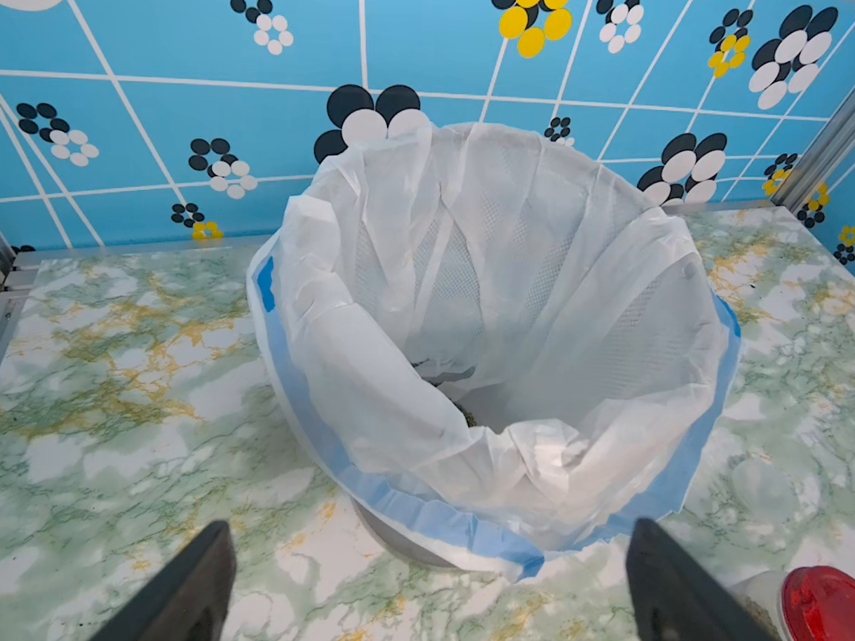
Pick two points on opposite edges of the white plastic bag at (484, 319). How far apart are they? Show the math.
Real size ≈ 22.9 cm
Endpoints: (280, 234), (705, 411)
Size in pixels = √((705 - 280)² + (411 - 234)²) = 460 px
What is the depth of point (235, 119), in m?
0.528
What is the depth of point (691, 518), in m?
0.458
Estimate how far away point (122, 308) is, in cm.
52.3
